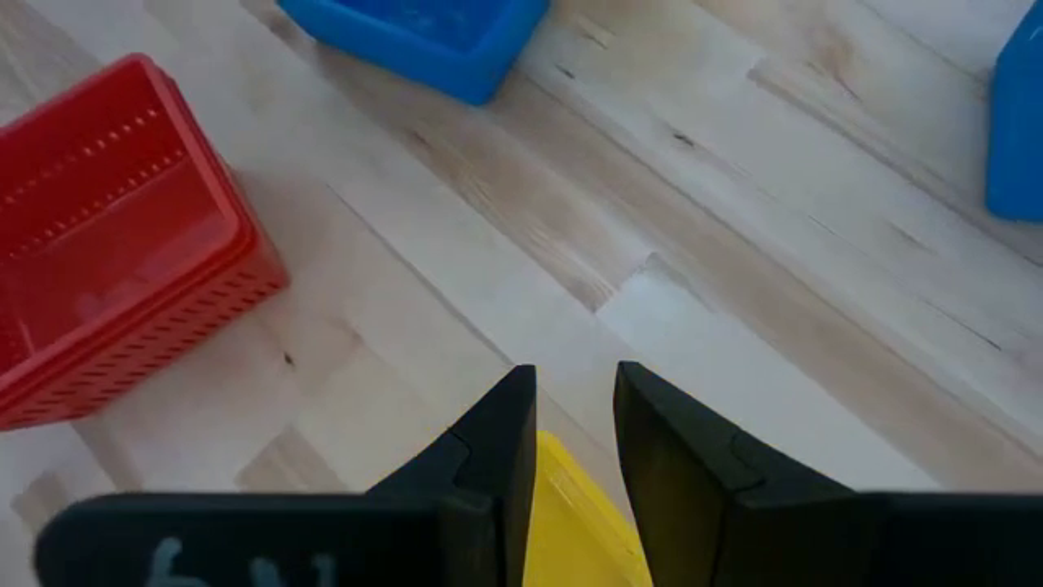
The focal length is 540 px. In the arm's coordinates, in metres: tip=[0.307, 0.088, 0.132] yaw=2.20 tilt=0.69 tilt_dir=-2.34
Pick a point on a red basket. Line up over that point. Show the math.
Red basket: at (139, 260)
Where the gripper would land: (590, 433)
Offset right in the image ~ -0.241 m
Offset up in the image ~ 0.091 m
Image right, in the arm's axes = (cos(yaw), sin(yaw)) = (cos(2.20), sin(2.20)) = (-0.589, 0.808)
Image up, in the arm's axes = (-sin(yaw), cos(yaw)) = (-0.808, -0.589)
Move = offset right * image right + offset up * image up = -0.241 * (-0.589, 0.808) + 0.091 * (-0.808, -0.589) = (0.068, -0.248) m
New position = tip + move = (0.307, 0.088) + (0.068, -0.248) = (0.375, -0.160) m
Length of the move = sqrt(0.068**2 + (-0.248)**2) = 0.257 m
Lined up already (within 0.02 m)? 0.257 >= 0.02, so no
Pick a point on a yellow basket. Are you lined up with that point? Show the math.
Yellow basket: at (584, 545)
Where the gripper would land: (590, 433)
Offset right in the image ~ -0.004 m
Offset up in the image ~ -0.046 m
Image right, in the arm's axes = (cos(yaw), sin(yaw)) = (cos(2.20), sin(2.20)) = (-0.589, 0.808)
Image up, in the arm's axes = (-sin(yaw), cos(yaw)) = (-0.808, -0.589)
Move = offset right * image right + offset up * image up = -0.004 * (-0.589, 0.808) + (-0.046) * (-0.808, -0.589) = (0.040, 0.024) m
New position = tip + move = (0.307, 0.088) + (0.040, 0.024) = (0.347, 0.112) m
Length of the move = sqrt(0.040**2 + 0.024**2) = 0.047 m
Lined up (within 0.02 m)? 0.047 >= 0.02, so no
